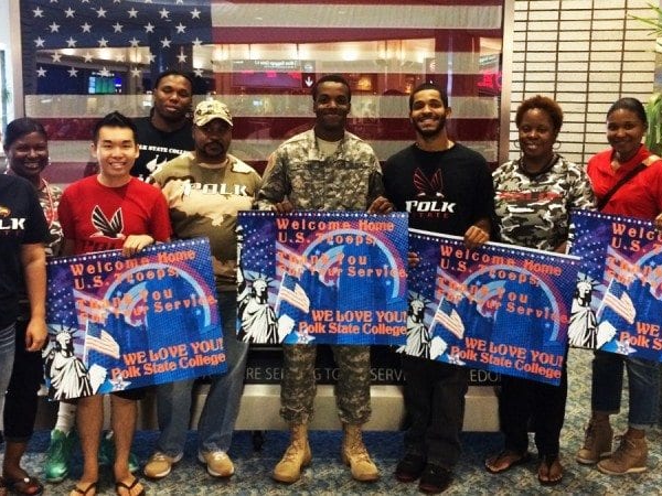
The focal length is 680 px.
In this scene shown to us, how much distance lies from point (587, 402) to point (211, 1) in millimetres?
3117

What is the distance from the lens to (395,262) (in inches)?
111

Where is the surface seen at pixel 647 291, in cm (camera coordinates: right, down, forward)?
(131, 18, 282)

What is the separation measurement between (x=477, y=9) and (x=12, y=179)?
2.37 metres

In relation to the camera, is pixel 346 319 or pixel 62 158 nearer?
pixel 346 319

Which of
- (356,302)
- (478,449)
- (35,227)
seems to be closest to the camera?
(35,227)

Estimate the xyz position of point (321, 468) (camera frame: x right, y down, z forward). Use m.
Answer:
(-0.04, 1.03, 3.16)

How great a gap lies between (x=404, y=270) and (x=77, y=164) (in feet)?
6.10

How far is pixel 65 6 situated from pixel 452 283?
2.36m

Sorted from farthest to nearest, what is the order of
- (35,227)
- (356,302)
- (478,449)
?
(478,449) → (356,302) → (35,227)

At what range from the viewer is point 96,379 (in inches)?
105

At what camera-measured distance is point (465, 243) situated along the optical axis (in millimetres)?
2797

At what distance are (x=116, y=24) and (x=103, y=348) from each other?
1.73 metres

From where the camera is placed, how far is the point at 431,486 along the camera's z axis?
115 inches

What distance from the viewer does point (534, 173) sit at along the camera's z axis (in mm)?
2880

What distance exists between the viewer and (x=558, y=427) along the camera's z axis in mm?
3022

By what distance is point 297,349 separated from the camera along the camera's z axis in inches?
117

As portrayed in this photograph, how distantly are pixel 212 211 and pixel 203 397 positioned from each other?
92cm

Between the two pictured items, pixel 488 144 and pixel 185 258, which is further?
pixel 488 144

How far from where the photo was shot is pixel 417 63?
352 cm

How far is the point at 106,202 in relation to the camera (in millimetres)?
2661

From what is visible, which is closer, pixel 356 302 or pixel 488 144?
pixel 356 302

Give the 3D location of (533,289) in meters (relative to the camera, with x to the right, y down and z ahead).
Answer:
(0.83, 0.17, 2.79)
